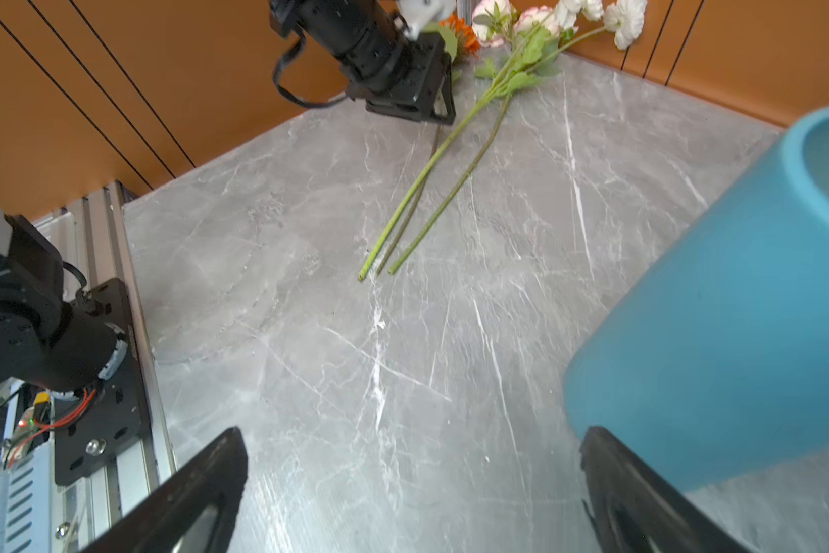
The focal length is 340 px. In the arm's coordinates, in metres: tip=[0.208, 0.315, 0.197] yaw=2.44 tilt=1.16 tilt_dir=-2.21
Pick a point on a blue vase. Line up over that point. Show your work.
Blue vase: at (746, 361)
Going straight down, the gripper lands at: (446, 504)
Error right in the image ≈ 0.111 m
Error up in the image ≈ 0.022 m
Image right, in the arm's axes = (cos(yaw), sin(yaw)) = (cos(2.44), sin(2.44)) = (-0.764, 0.645)
Image up, in the arm's axes = (-sin(yaw), cos(yaw)) = (-0.645, -0.764)
Move = error right · image right + error up · image up = 0.111 · (-0.764, 0.645) + 0.022 · (-0.645, -0.764) = (-0.099, 0.055) m
Target = tip + move = (0.208, 0.315) + (-0.099, 0.055) = (0.109, 0.370) m
Distance to move = √((-0.099)² + 0.055²) = 0.113 m
Lined up to begin with (within 0.02 m)? 0.113 ≥ 0.02, so no
